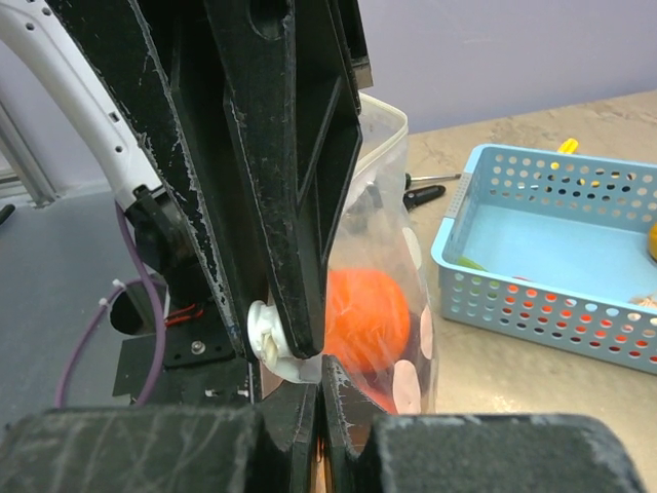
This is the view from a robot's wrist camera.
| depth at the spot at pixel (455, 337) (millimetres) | 428 |
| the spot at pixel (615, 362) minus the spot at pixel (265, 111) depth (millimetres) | 289 |
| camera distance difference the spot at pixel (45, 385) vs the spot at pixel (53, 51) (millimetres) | 74 |
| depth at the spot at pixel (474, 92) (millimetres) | 728 |
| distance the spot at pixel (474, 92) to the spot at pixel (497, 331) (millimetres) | 458 |
